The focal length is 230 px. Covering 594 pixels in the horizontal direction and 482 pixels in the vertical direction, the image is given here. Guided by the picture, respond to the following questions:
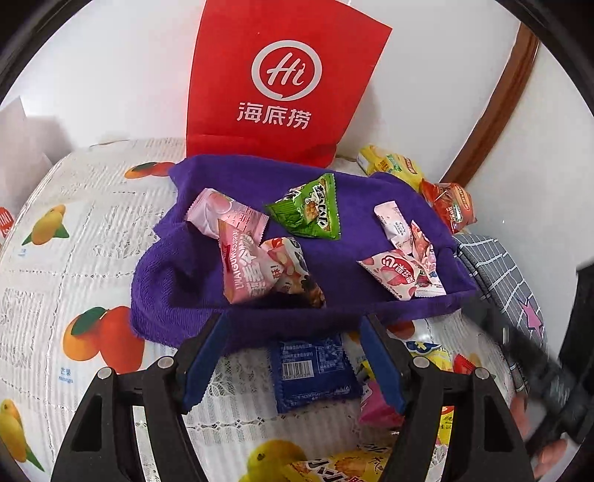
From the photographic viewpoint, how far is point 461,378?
62mm

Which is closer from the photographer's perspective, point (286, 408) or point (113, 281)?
point (286, 408)

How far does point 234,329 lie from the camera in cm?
13.2

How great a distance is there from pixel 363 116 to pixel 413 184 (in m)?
0.17

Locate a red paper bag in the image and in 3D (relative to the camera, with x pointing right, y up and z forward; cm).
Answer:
(282,85), at (-1.2, 21.0, 21.9)

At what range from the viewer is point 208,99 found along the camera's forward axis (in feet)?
0.70

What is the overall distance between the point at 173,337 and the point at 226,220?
11.4 centimetres

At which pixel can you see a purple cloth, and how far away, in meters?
[208, 289], 0.171 meters

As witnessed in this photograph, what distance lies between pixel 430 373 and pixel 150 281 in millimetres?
155

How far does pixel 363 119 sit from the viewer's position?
1.294 ft

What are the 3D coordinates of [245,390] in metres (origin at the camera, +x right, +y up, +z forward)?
(-0.033, -0.091, 0.137)

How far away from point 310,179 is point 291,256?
0.18 m

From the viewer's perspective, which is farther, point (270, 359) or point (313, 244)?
point (313, 244)

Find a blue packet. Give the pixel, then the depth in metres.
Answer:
[312,371], 0.143 metres

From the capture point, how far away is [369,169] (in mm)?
410

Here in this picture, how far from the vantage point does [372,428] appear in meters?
0.13

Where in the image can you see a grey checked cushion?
[498,282]

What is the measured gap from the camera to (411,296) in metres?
0.21

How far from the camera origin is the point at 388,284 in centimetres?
21.9

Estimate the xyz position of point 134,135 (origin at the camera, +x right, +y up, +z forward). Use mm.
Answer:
(-290, 227, 299)

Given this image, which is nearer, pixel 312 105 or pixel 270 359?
pixel 270 359
